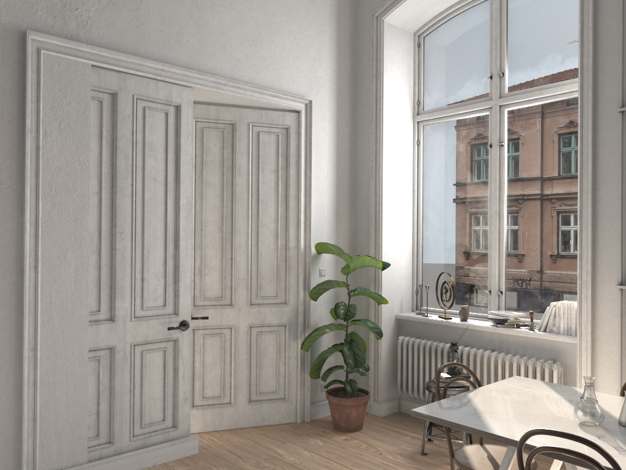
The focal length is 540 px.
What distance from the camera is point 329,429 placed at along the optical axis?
4717 millimetres

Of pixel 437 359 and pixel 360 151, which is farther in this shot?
pixel 360 151

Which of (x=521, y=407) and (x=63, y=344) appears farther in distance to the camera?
(x=63, y=344)

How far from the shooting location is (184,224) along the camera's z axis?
4.15 m

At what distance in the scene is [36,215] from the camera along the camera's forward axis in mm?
3421

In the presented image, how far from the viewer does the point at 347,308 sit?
4660 millimetres

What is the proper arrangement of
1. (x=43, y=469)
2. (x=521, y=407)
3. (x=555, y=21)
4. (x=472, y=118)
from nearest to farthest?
(x=521, y=407)
(x=43, y=469)
(x=555, y=21)
(x=472, y=118)

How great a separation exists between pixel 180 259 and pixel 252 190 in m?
1.00

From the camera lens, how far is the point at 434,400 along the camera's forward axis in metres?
4.78

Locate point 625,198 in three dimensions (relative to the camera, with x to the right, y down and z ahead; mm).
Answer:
(2056, -270, 3571)

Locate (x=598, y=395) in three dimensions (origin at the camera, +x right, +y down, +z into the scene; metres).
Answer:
(1.61, 0.88, 3.07)

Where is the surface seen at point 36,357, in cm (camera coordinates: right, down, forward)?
(-174, 74, 342)

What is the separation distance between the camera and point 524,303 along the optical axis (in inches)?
181

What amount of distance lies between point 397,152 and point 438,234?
890 millimetres

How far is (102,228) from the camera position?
3.74 m

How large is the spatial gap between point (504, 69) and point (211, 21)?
2.53 metres

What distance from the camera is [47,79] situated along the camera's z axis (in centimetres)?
347

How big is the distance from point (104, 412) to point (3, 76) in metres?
2.28

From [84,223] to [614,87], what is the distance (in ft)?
12.0

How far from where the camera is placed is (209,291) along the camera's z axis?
4.67 meters

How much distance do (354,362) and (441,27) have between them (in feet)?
10.8

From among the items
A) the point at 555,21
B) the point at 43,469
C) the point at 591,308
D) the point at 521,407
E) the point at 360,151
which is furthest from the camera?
the point at 360,151
